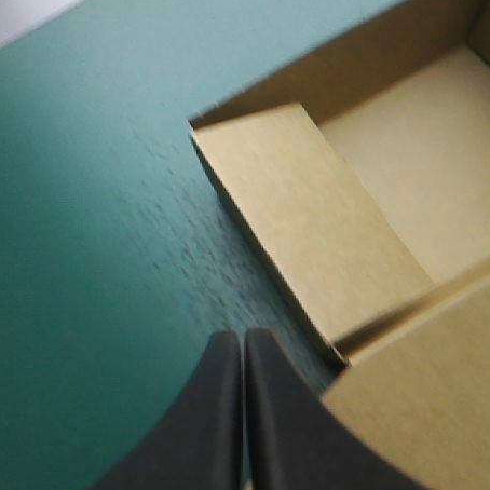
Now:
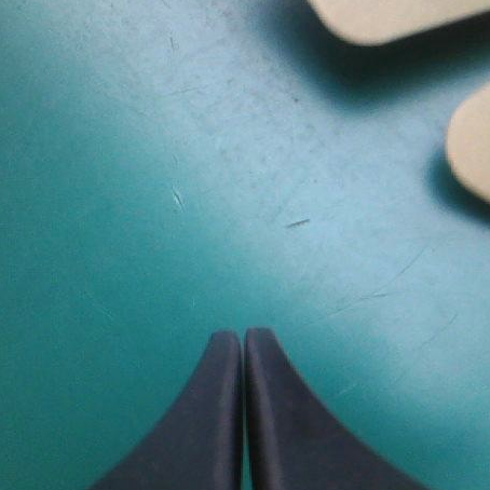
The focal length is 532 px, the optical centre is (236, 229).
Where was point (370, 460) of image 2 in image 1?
on the gripper
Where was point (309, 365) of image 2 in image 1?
out of view
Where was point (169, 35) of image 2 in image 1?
hidden
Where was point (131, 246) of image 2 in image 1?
out of view
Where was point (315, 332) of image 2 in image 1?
out of view
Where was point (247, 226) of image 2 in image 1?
out of view
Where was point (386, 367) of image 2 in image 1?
out of view
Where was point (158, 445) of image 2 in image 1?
on the gripper
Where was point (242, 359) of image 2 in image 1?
on the gripper
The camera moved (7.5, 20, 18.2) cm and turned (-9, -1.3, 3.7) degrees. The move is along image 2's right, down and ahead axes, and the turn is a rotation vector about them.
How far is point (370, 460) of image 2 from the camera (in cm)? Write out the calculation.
In image 1: it moves with the camera, so can't triangulate
Estimated depth ≈ 6.9 cm
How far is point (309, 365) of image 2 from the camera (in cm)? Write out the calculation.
In image 1: out of view, so can't triangulate
Estimated depth ≈ 19.3 cm
